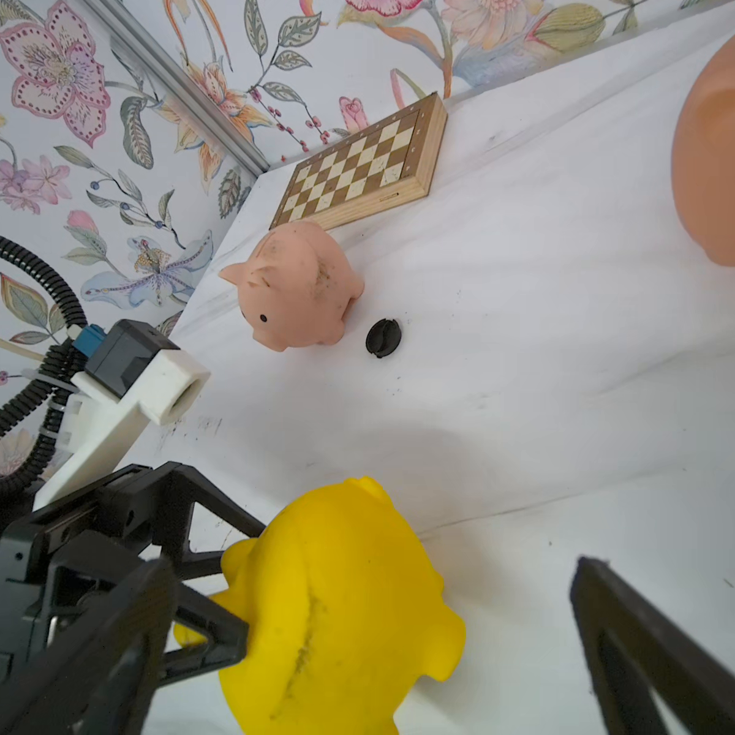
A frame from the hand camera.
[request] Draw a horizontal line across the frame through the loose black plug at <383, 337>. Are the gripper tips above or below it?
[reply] below
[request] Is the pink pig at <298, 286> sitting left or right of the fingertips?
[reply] left
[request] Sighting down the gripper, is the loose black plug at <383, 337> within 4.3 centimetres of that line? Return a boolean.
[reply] false
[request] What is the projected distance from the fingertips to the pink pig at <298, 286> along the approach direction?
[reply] approximately 28.6 centimetres
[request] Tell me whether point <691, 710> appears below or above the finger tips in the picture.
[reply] below
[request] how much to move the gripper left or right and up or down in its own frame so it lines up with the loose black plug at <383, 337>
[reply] right: 1.0 centimetres, down: 6.7 centimetres
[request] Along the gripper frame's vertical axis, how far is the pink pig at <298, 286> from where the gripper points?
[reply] down: 2.6 centimetres
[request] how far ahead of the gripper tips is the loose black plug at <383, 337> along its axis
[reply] approximately 27.8 centimetres
